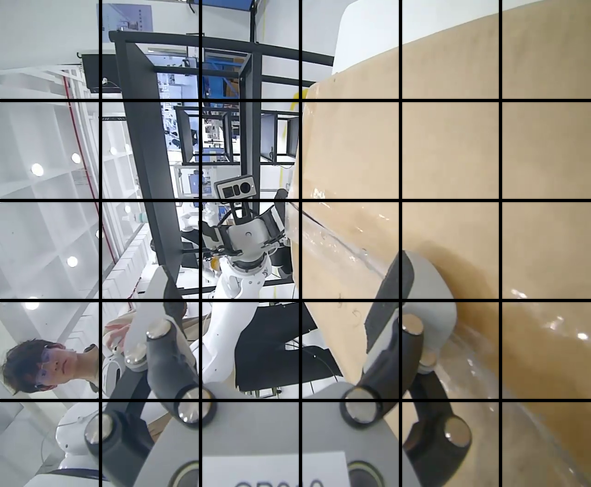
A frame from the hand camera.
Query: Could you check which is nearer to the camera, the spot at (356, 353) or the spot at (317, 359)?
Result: the spot at (356, 353)
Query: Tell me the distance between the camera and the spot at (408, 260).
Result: 88 mm
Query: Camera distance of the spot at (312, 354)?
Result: 899 mm
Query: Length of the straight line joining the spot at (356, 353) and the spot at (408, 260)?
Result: 125 mm
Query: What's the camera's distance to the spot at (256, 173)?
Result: 716 mm
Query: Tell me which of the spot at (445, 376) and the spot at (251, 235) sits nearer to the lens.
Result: the spot at (445, 376)
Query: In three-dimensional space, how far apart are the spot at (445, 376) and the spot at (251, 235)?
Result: 260 mm
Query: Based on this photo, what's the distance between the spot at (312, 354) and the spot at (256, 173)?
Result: 725 mm
